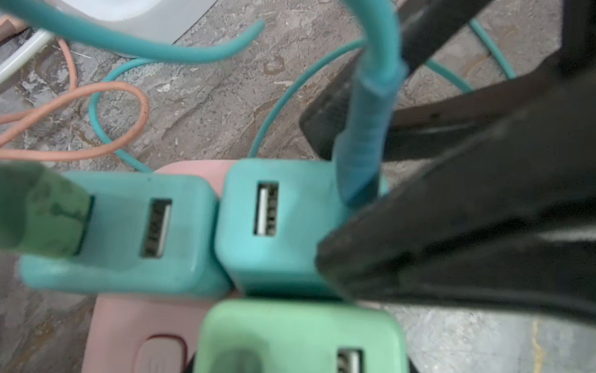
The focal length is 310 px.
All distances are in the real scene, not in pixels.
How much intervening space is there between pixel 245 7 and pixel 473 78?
0.475 ft

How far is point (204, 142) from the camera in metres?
0.162

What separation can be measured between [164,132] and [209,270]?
0.112 metres

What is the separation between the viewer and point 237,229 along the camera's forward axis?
2.78 inches

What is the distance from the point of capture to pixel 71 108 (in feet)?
0.545

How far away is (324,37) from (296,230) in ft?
0.491

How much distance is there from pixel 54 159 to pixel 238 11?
0.129 metres

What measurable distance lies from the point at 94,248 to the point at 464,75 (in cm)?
19.4

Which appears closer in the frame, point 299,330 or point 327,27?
point 299,330

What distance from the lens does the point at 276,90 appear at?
172 millimetres

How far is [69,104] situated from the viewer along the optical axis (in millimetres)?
167

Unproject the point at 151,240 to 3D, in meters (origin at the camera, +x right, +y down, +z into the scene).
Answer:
(-0.034, 0.011, 0.072)

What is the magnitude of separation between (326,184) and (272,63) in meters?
0.126

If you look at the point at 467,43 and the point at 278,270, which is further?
the point at 467,43

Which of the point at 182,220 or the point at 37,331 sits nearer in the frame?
the point at 182,220

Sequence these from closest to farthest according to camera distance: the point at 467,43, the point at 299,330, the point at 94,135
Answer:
the point at 299,330 < the point at 94,135 < the point at 467,43

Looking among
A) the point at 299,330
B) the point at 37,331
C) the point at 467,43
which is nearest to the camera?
the point at 299,330

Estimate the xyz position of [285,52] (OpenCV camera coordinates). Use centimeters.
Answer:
(-0.8, -7.5, 18.1)

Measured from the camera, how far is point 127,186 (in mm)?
73

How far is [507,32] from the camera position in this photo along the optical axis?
0.189 m

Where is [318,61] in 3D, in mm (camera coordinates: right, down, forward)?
(12, -69, 179)

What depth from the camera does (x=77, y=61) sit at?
0.577 feet

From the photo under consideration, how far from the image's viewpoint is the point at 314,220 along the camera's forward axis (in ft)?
0.233
